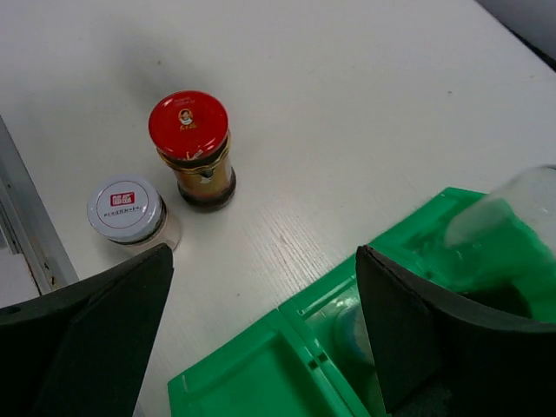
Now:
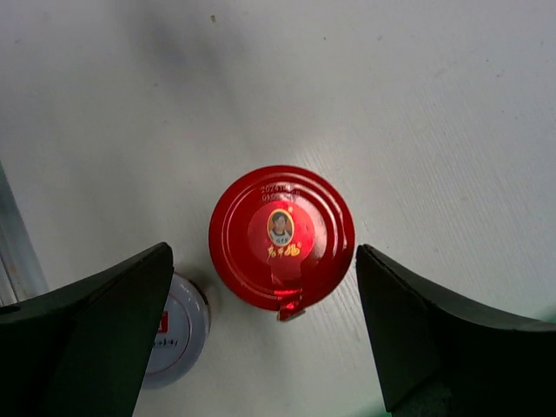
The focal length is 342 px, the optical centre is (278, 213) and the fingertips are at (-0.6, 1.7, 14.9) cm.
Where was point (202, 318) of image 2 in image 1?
[157, 197]
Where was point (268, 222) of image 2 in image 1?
[179, 115]
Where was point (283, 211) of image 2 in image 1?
[186, 109]
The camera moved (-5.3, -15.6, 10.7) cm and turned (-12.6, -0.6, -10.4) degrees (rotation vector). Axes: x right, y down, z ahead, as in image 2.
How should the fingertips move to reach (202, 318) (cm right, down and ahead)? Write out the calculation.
Same point in image 1: (157, 197)
Lens distortion: small
With the camera's turn undone = (157, 197) rotated by (12.6, 0.6, 10.4) degrees = (168, 98)
Disparity in y = 98 - 318 = -220 px
Pixels from centre = 98 - 213 = -115 px
Depth = (focal length * move down - pixels from centre * move ahead) / disparity = (342 * (-15.6) - (-115) * 10.7) / (-220) = (-5335.2 - (-1230.5)) / (-220) = -4104.7 / (-220) = 18.7 cm
Right of the camera = (x - centre x) * depth / focal length = (202 - 278) * 18.7 / 342 = -4.2 cm
Down from the camera = (y - centre y) * depth / focal length = (318 - 213) * 18.7 / 342 = 5.7 cm
From the fingertips = (right, down, depth) - fingertips = (-4.2, 5.7, 18.7) - (-0.6, 1.7, 14.9) = (-3.6, 4.0, 3.8) cm
Is that point where the fingertips would close? no
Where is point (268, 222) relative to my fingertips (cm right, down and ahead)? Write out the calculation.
Same point in image 1: (179, 115)
Lens distortion: small
With the camera's turn undone = (179, 115) rotated by (12.6, 0.6, 10.4) degrees = (202, 9)
Disparity in y = 9 - 222 = -213 px
Pixels from centre = 9 - 213 = -204 px
Depth = (focal length * move down - pixels from centre * move ahead) / disparity = (342 * (-15.6) - (-204) * 10.7) / (-213) = (-5335.2 - (-2182.8)) / (-213) = -3152.4 / (-213) = 14.8 cm
Right of the camera = (x - centre x) * depth / focal length = (268 - 278) * 14.8 / 342 = -0.4 cm
Down from the camera = (y - centre y) * depth / focal length = (222 - 213) * 14.8 / 342 = 0.4 cm
From the fingertips = (right, down, depth) - fingertips = (-0.4, 0.4, 14.8) - (-0.6, 1.7, 14.9) = (0.2, -1.3, -0.1) cm
Is that point where the fingertips would close? maybe
